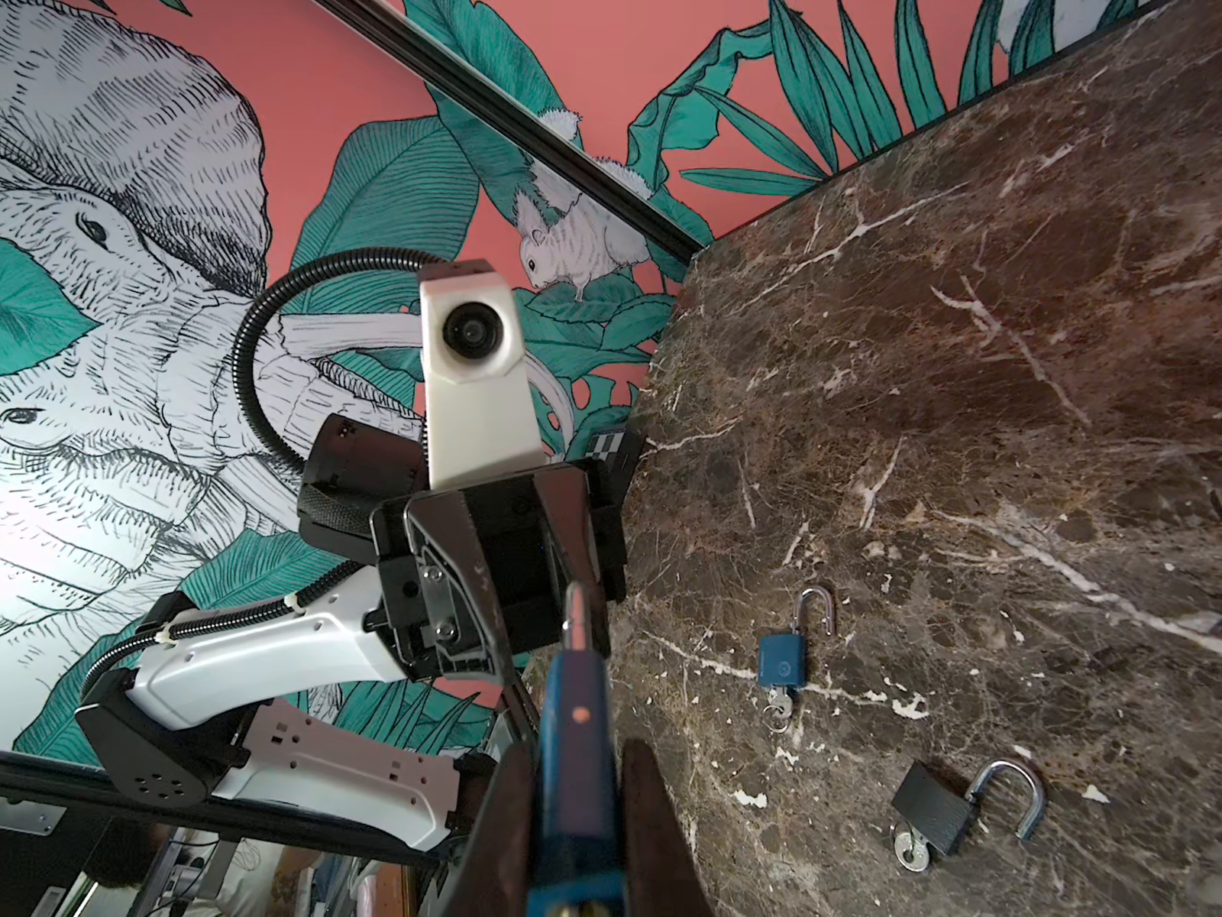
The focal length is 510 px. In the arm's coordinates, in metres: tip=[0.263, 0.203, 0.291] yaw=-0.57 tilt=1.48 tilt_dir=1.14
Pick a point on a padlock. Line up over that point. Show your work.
Padlock: pixel (939, 813)
Where the gripper would land: below the picture
Offset right in the picture ≈ -0.053 m
Offset up in the picture ≈ 0.070 m
Picture right, in the arm's axes = (cos(yaw), sin(yaw)) = (cos(-0.57), sin(-0.57)) = (0.842, -0.540)
Picture up, in the arm's axes = (-sin(yaw), cos(yaw)) = (0.540, 0.842)
Move = offset right * picture right + offset up * picture up = -0.053 * (0.842, -0.540) + 0.070 * (0.540, 0.842) = (-0.007, 0.088) m
Goal = tip + move = (0.263, 0.203) + (-0.007, 0.088) = (0.256, 0.291) m
Distance to move = sqrt((-0.007)^2 + 0.088^2) = 0.088 m
Lined up before moving (within 0.02 m)? 0.088 >= 0.02, so no
